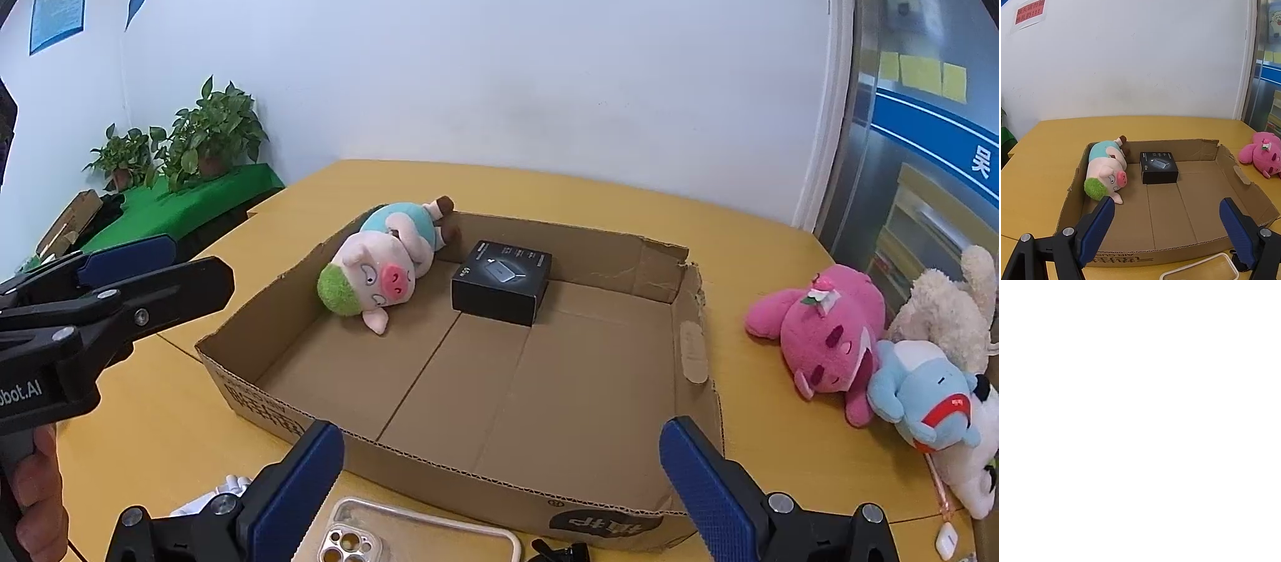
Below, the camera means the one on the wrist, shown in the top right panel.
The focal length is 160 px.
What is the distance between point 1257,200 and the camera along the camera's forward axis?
303 mm

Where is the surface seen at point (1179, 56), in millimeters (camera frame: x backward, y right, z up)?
(-814, 201, 473)

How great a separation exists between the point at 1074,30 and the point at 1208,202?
1.00 m

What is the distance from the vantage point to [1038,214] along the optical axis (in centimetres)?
33.2

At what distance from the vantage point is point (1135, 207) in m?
0.37

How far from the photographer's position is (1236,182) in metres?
0.40

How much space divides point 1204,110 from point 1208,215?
78.0 cm

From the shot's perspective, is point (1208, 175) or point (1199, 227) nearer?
point (1199, 227)

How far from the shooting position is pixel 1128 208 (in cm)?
36.5

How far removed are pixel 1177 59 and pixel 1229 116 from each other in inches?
20.89

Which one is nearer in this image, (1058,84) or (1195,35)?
(1195,35)

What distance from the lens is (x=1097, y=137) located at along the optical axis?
705 mm

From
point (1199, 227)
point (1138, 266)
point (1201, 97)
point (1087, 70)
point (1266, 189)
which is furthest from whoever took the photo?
point (1201, 97)

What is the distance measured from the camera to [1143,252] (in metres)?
0.20

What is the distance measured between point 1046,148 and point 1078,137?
0.16 meters

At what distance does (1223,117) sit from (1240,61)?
41.3 cm

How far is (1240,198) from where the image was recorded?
37.0 centimetres

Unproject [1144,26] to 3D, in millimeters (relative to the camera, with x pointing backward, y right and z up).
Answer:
(-727, -8, 610)

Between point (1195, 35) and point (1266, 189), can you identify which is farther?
point (1195, 35)

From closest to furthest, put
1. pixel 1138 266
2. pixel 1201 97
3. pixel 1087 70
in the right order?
pixel 1138 266 < pixel 1087 70 < pixel 1201 97

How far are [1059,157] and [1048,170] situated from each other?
8.1 cm

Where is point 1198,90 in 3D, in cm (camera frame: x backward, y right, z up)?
(-91.4, 33.8, 30.2)

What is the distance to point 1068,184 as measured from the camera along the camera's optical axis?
0.43 metres
